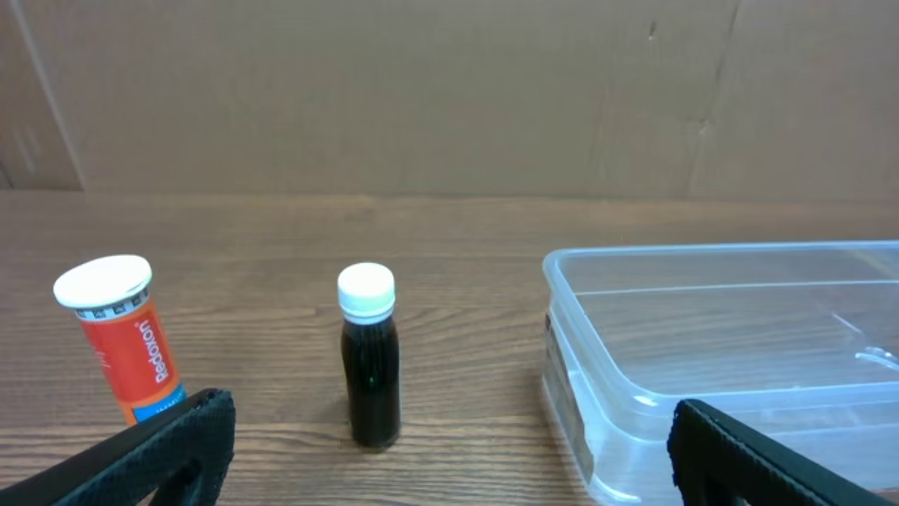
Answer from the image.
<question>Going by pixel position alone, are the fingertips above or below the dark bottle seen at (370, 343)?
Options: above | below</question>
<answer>below</answer>
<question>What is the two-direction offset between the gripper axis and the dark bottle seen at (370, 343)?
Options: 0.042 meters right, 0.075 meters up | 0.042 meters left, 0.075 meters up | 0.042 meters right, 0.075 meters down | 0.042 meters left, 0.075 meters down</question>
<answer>0.042 meters left, 0.075 meters down</answer>
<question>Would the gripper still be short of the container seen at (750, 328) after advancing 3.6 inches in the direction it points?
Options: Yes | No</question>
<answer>Yes</answer>
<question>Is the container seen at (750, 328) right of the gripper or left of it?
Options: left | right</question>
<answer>right</answer>
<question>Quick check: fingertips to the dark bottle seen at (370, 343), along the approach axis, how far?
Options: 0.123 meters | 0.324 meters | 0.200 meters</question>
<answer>0.123 meters</answer>
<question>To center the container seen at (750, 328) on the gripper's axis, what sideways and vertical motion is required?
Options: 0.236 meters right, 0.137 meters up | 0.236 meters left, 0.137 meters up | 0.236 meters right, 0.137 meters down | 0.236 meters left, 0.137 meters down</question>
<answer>0.236 meters right, 0.137 meters down</answer>
